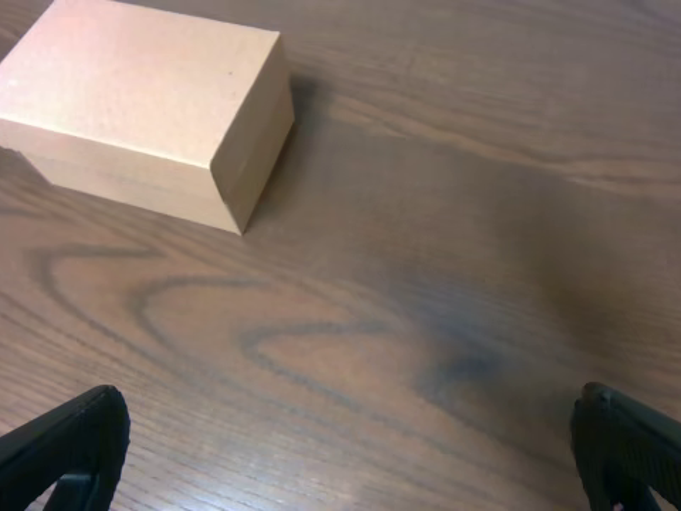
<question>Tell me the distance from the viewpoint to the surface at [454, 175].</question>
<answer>The surface at [454, 175] appears at a camera distance of 40.9cm.</answer>
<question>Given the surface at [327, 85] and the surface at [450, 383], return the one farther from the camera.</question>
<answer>In this photo, of the surface at [327, 85] and the surface at [450, 383], the more distant one is the surface at [327, 85].</answer>
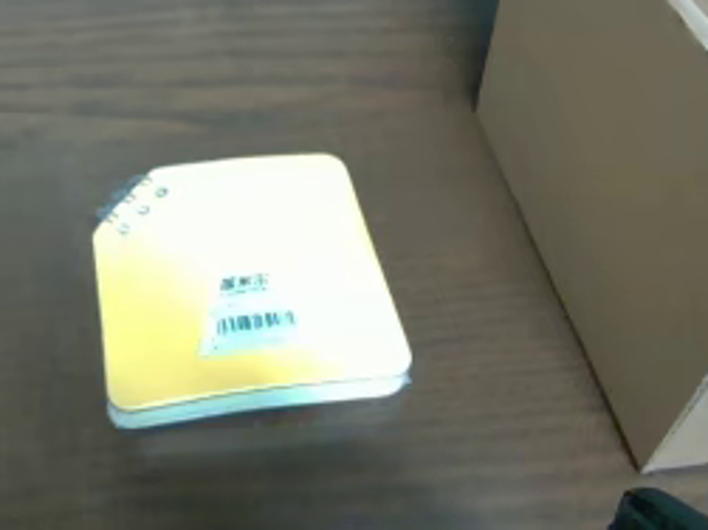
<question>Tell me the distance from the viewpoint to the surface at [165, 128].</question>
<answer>The surface at [165, 128] appears at a camera distance of 31.1cm.</answer>
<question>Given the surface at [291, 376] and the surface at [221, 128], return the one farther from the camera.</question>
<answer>In this photo, of the surface at [291, 376] and the surface at [221, 128], the more distant one is the surface at [221, 128].</answer>
